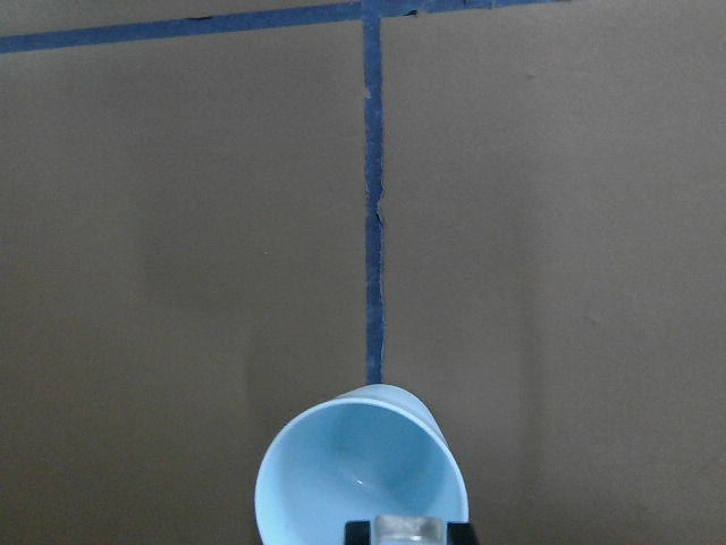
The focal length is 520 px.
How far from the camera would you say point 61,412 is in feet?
0.977

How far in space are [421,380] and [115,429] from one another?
0.173 metres

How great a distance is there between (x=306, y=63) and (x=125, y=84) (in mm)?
105

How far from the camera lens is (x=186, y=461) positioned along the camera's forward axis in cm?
28.6

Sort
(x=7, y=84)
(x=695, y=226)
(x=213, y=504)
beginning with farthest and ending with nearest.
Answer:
(x=7, y=84) > (x=213, y=504) > (x=695, y=226)

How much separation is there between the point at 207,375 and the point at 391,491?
0.378 feet

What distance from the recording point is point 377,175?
0.274m

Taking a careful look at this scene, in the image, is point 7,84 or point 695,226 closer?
point 695,226

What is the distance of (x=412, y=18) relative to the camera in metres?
0.272

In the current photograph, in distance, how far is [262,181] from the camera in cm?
28.3

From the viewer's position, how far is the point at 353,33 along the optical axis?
0.908 ft

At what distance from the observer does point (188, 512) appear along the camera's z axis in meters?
0.286

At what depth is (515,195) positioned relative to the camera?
264 millimetres

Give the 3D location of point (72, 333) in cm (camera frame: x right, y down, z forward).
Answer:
(-16.6, 3.6, 29.8)

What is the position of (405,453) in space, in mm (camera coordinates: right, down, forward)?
(20, 91, 260)

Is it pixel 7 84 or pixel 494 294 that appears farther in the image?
pixel 7 84

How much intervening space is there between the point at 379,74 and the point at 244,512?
24.3cm

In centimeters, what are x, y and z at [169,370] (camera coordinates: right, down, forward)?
(-10.7, 5.5, 28.9)

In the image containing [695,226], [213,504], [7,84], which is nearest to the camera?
[695,226]

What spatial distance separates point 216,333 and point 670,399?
0.762 feet

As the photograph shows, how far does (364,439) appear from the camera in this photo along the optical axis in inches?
10.38

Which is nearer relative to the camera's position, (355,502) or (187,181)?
(355,502)
